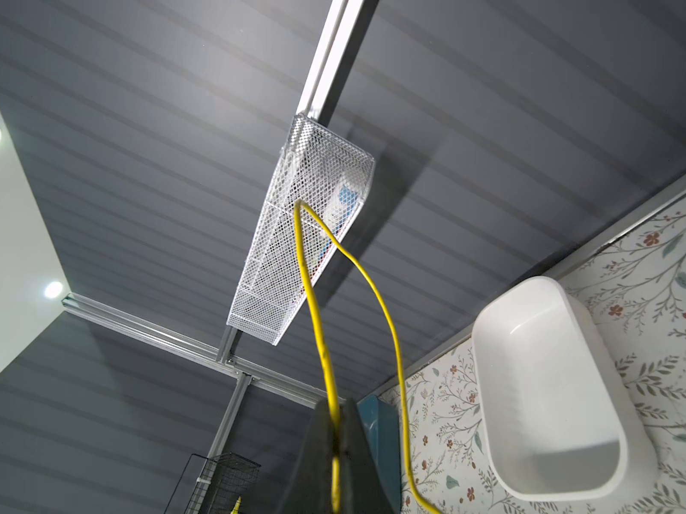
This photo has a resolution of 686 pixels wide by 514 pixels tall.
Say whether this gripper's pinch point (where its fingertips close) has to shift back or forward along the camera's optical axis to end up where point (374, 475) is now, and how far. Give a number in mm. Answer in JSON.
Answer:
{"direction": "back", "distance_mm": 31}

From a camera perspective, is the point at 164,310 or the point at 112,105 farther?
the point at 164,310

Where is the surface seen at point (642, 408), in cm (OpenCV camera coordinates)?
(31.6, 15.0, 31.4)

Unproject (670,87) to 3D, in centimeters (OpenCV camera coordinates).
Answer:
(36.1, -17.5, 32.2)

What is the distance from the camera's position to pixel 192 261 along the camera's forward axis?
657 millimetres

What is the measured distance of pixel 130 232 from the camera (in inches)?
24.45

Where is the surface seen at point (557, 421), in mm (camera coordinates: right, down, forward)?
(277, 199, 383)

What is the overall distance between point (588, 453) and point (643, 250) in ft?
0.788

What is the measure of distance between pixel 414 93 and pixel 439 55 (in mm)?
45

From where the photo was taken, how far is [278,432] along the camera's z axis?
89.9cm

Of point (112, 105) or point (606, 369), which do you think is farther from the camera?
point (112, 105)

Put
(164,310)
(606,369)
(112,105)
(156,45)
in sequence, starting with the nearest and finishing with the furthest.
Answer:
1. (606,369)
2. (156,45)
3. (112,105)
4. (164,310)

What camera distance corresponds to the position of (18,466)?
636mm

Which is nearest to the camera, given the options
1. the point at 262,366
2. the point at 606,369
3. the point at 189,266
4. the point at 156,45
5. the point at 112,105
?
the point at 606,369

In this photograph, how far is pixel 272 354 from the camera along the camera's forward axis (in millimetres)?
888

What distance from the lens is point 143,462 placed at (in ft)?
2.382

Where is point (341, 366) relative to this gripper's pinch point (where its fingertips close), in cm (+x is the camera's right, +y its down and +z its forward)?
(-0.2, 25.4, 76.9)

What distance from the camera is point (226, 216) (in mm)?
547

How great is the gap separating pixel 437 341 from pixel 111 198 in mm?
767

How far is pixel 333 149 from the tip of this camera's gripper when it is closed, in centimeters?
33.9

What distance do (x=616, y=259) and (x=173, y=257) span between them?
80.0 centimetres

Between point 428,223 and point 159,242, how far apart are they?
567mm

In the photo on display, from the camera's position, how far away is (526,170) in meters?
0.405

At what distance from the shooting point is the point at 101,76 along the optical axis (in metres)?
0.405

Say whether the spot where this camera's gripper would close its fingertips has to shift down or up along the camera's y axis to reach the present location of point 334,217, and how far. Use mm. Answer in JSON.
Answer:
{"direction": "up", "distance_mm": 98}

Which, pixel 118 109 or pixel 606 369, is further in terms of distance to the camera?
pixel 118 109

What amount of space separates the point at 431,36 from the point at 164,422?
100.0cm
